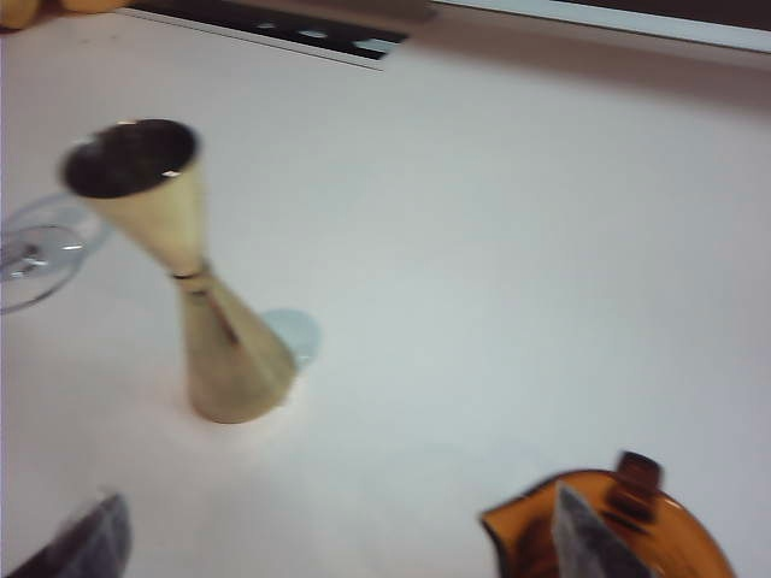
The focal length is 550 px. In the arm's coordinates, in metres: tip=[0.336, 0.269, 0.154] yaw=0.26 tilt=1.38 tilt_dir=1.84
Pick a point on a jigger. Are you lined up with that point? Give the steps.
Jigger: pixel (187, 278)
Going straight down, the gripper lands: below the picture
Gap right in the picture ≈ -0.073 m
Gap up in the picture ≈ 0.107 m
Picture right, in the arm's axes = (cos(yaw), sin(yaw)) = (cos(0.26), sin(0.26)) = (0.966, 0.257)
Picture up, in the arm's axes = (-sin(yaw), cos(yaw)) = (-0.257, 0.966)
Move = gap right × picture right + gap up × picture up = -0.073 × (0.966, 0.257) + 0.107 × (-0.257, 0.966) = (-0.098, 0.085) m
New position = tip + move = (0.336, 0.269) + (-0.098, 0.085) = (0.238, 0.354) m
Length of the move = √((-0.098)² + 0.085²) = 0.130 m
Lined up (within 0.02 m)? 0.130 ≥ 0.02, so no
